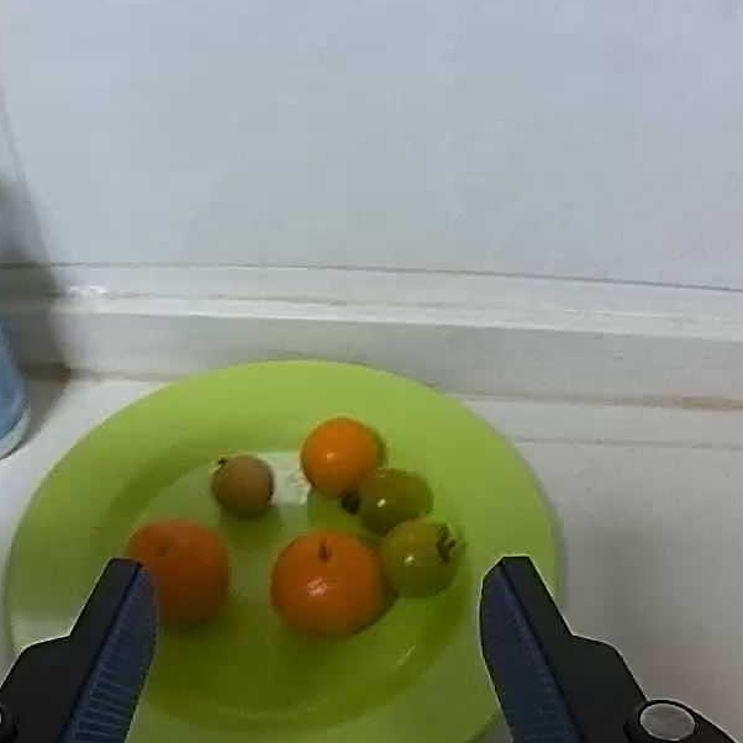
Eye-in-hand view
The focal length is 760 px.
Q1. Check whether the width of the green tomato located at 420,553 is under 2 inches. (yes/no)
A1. yes

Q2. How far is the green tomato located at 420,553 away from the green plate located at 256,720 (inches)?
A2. 3.4 inches

